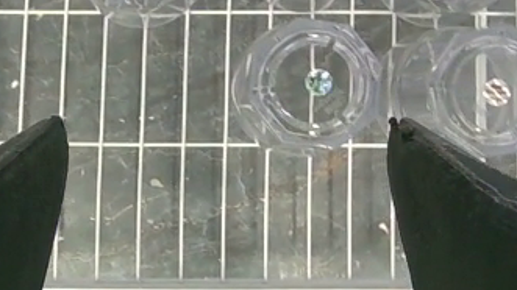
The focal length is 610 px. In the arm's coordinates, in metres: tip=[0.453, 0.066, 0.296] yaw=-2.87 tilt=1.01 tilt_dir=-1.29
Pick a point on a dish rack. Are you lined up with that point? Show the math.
Dish rack: pixel (192, 228)
Where the gripper would land if it went straight down: (233, 144)
Offset right in the picture: about -0.029 m
Offset up in the picture: about -0.058 m
Picture right, in the arm's axes = (cos(yaw), sin(yaw)) = (cos(-2.87), sin(-2.87)) = (-0.963, -0.268)
Picture up, in the arm's axes = (-sin(yaw), cos(yaw)) = (0.268, -0.963)
Move = offset right * picture right + offset up * picture up = -0.029 * (-0.963, -0.268) + (-0.058) * (0.268, -0.963) = (0.012, 0.064) m
New position = tip + move = (0.453, 0.066) + (0.012, 0.064) = (0.465, 0.130) m
Distance to move = sqrt(0.012^2 + 0.064^2) = 0.065 m
Lined up (within 0.02 m)? 0.065 >= 0.02, so no
